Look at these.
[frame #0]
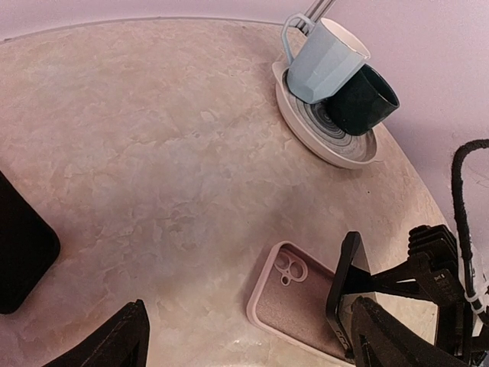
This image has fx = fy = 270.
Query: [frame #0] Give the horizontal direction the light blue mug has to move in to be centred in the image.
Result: Left.
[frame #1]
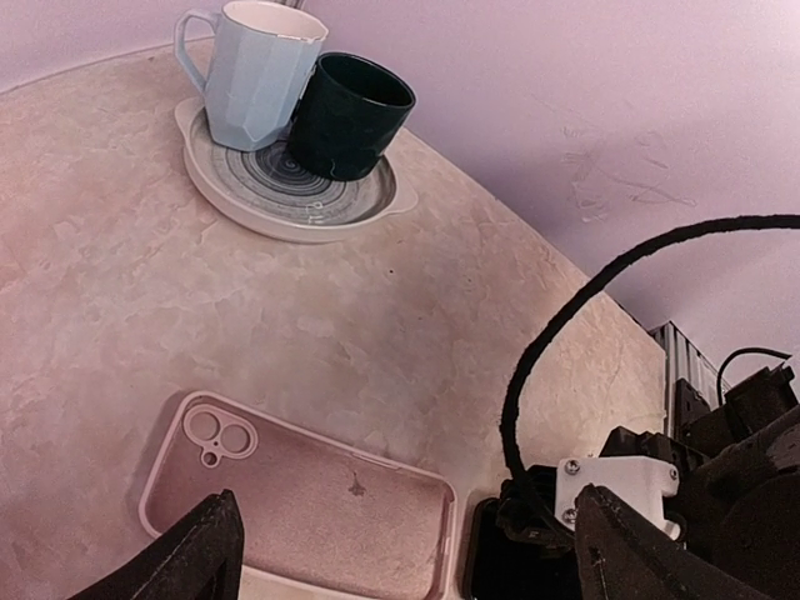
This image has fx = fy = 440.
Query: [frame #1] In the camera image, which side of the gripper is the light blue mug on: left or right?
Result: Left.
